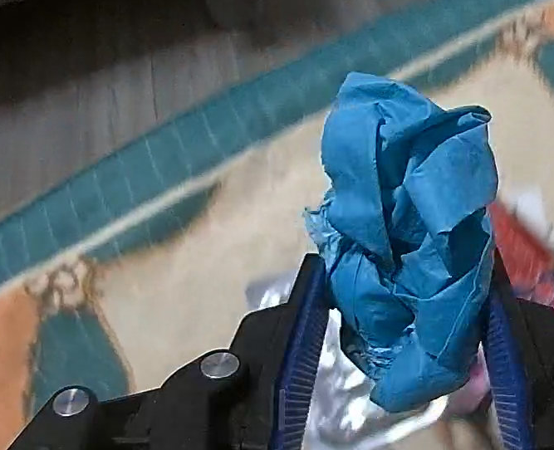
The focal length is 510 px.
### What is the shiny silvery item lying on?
It appears to be lying on the patterned rug.

### what depth is the crumpled blue paper @ (408,232) at
Use millimetres. Number only.
103

### Could you tell me how far apart the rug @ (154,257) and the spot @ (345,403) really are? Use millimetres. Number only.
126

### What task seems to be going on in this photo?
The gripper seems to be picking up or moving pieces of litter.

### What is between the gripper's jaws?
A crumpled blue piece of paper or similar material

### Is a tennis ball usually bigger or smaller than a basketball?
A tennis ball is much smaller than a basketball.

